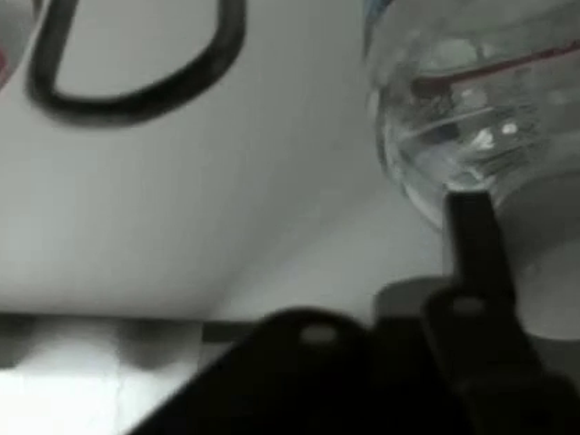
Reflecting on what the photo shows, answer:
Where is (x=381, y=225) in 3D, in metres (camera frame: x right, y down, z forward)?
(0.051, 0.004, 0.564)

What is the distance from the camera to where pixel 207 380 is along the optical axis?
0.375 ft

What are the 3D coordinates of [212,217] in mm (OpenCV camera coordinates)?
(-41, -1, 558)

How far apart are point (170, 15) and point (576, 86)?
32.5 centimetres

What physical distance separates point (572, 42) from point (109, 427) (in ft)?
1.463

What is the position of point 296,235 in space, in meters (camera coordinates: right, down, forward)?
(0.005, 0.010, 0.568)

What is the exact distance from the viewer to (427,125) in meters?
0.182

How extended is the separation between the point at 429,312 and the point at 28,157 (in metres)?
0.430

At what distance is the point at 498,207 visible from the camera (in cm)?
16.2

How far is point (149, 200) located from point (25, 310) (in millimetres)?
114

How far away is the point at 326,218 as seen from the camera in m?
0.560

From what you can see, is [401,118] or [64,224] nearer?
[401,118]

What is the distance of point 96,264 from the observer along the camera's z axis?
1.906 ft

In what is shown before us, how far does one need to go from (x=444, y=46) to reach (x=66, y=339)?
18.01 inches

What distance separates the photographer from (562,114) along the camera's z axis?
0.556 feet

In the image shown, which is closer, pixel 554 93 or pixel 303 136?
pixel 554 93

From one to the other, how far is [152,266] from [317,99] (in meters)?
0.147

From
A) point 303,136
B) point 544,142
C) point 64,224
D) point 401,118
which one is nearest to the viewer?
point 544,142

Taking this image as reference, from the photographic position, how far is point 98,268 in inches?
22.95

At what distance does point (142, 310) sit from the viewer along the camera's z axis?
1.999ft

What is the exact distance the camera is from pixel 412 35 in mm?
188

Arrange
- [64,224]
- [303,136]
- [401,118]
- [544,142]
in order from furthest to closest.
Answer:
[64,224]
[303,136]
[401,118]
[544,142]

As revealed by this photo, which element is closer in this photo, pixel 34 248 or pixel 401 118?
pixel 401 118
